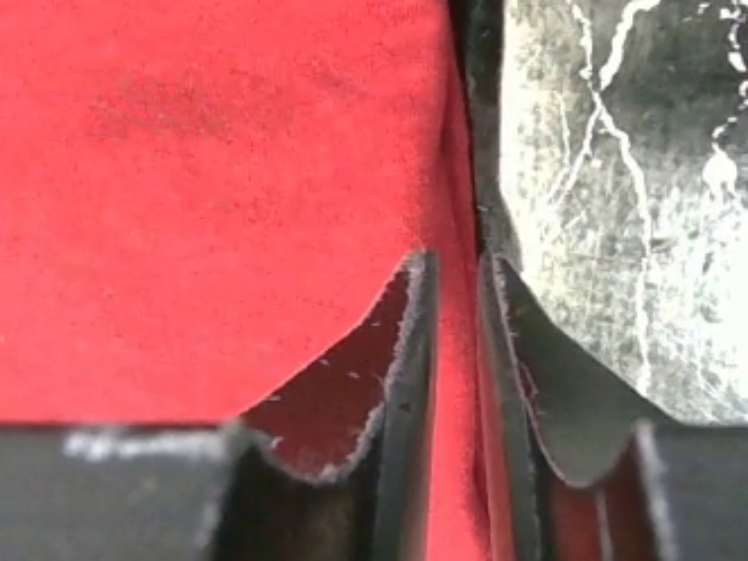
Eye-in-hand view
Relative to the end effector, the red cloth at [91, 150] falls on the left.
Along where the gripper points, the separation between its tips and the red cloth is 5.7cm.
